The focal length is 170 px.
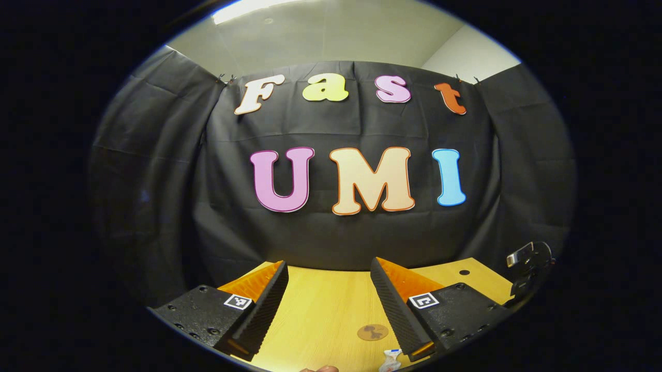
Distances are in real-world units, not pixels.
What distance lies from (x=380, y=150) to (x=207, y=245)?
3.274 feet

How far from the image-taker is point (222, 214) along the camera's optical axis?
66.4 centimetres

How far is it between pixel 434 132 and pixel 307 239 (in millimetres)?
814

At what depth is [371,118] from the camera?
2.157 feet

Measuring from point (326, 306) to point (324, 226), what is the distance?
374 mm

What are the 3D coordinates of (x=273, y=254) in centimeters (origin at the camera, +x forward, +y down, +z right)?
(70.2, 36.1, -28.0)

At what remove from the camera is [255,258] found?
67.6 centimetres

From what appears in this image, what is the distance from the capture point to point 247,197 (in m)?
0.68

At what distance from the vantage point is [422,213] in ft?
2.15

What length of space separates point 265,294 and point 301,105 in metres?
0.78

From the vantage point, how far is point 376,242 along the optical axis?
0.67 metres

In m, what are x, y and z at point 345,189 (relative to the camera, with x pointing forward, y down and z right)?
(0.669, 0.007, 0.053)

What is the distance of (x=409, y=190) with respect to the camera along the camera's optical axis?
2.150 feet

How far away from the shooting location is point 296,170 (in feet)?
2.18
